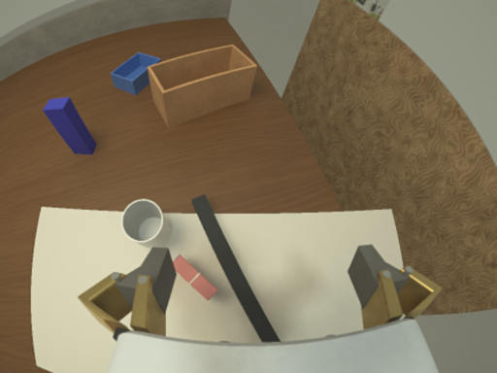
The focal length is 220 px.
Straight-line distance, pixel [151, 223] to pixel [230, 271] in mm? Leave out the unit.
111

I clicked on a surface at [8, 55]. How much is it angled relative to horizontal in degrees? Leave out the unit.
90

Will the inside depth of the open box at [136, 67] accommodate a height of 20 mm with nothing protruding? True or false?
True.

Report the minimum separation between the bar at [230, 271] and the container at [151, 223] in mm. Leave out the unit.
38

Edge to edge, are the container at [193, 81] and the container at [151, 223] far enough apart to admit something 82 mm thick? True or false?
True.

